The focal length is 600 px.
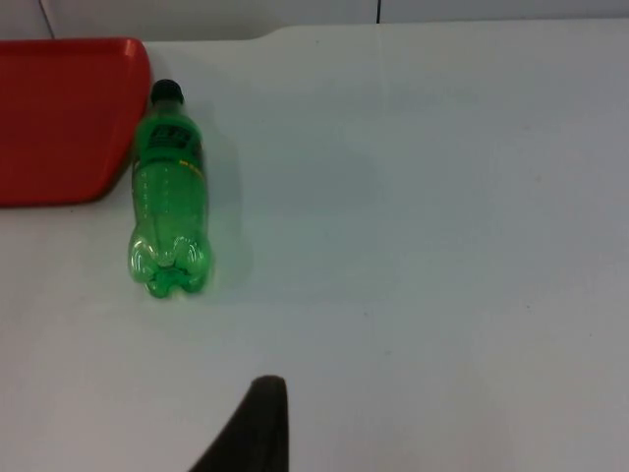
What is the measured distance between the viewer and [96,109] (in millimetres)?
621

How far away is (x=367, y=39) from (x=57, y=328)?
473 mm

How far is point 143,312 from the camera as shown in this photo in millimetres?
467

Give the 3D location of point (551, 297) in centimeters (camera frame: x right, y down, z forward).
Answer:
(18.6, 3.5, 47.0)

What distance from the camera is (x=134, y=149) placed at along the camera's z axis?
51.4 cm

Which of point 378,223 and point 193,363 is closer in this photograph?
point 193,363

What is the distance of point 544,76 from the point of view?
0.657m

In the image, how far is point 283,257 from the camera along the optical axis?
19.67 inches

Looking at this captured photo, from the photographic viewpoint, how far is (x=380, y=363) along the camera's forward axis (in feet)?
1.429

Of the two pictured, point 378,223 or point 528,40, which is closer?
point 378,223

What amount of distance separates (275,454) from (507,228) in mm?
467

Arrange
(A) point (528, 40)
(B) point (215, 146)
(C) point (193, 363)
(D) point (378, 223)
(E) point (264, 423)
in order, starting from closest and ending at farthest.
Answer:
(E) point (264, 423), (C) point (193, 363), (D) point (378, 223), (B) point (215, 146), (A) point (528, 40)

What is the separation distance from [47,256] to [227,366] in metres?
0.191

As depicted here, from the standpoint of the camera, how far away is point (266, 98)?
639mm

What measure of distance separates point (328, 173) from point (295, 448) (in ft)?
0.870

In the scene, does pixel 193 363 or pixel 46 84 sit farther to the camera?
pixel 46 84

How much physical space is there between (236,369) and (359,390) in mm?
90

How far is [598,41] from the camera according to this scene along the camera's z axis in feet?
2.296

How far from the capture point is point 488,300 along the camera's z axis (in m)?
0.469

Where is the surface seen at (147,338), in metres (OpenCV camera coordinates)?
(-0.124, 0.064, 0.451)

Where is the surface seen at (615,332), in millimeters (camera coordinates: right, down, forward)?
(224, 59, 450)

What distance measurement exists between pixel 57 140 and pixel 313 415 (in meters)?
0.380

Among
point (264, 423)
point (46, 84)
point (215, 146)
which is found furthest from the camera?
point (46, 84)
